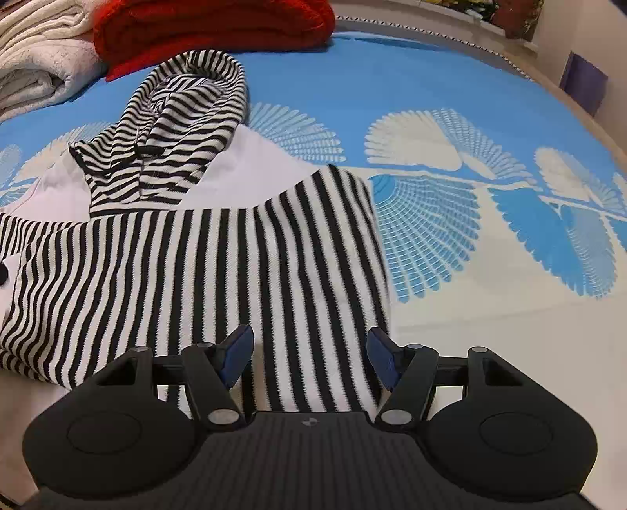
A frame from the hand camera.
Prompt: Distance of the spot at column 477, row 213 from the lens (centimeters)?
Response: ~28.0 centimeters.

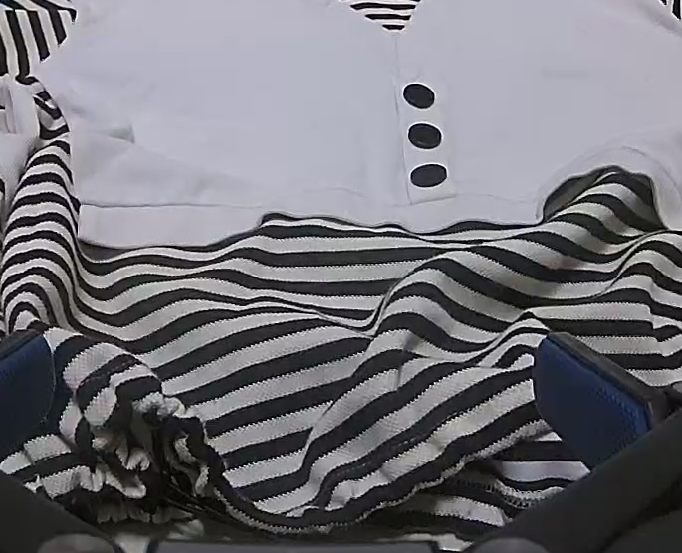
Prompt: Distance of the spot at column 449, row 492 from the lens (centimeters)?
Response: ~27.6 centimeters.

